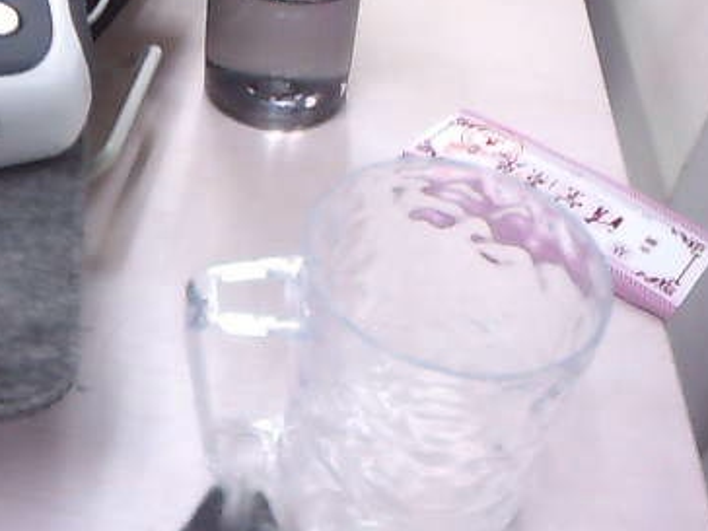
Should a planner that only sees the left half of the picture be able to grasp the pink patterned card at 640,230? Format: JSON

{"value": "no"}

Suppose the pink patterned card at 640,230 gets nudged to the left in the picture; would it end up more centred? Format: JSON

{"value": "yes"}

